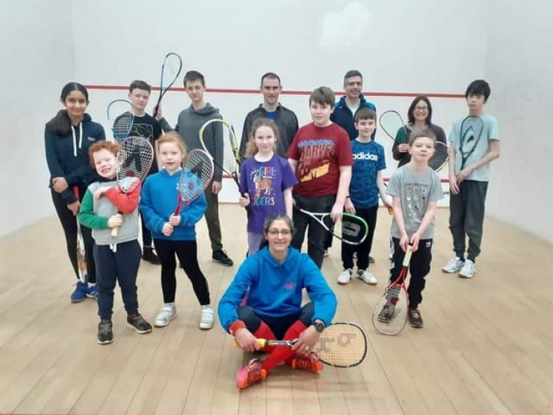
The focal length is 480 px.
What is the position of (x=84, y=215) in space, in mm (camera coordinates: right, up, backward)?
(-817, -33, -2045)

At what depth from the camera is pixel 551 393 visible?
5.98 feet

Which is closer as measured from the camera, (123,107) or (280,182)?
(280,182)

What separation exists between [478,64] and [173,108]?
11.1 ft

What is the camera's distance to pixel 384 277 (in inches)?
123

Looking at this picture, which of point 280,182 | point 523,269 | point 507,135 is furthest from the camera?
point 507,135

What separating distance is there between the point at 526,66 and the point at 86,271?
4.08 metres

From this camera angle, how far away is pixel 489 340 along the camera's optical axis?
7.39ft

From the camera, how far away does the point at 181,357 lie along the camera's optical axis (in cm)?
204

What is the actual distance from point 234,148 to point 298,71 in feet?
9.66

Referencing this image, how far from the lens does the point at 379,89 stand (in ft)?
17.5

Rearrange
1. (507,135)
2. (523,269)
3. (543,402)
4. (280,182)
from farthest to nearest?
(507,135), (523,269), (280,182), (543,402)

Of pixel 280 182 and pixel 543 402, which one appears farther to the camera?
pixel 280 182

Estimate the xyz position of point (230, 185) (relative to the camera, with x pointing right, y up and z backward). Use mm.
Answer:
(-528, 251, -5539)

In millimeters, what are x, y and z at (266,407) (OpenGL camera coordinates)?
(-36, -703, -1690)

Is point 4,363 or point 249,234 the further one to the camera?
point 249,234

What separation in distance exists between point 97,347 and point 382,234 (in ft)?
9.14

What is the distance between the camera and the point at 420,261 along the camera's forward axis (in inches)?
91.4

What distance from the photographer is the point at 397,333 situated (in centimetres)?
229

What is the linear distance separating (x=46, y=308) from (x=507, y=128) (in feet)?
14.2

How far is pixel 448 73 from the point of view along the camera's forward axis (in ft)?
17.4

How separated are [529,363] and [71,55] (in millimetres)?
5018

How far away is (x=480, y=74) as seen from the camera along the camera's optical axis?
17.4 ft
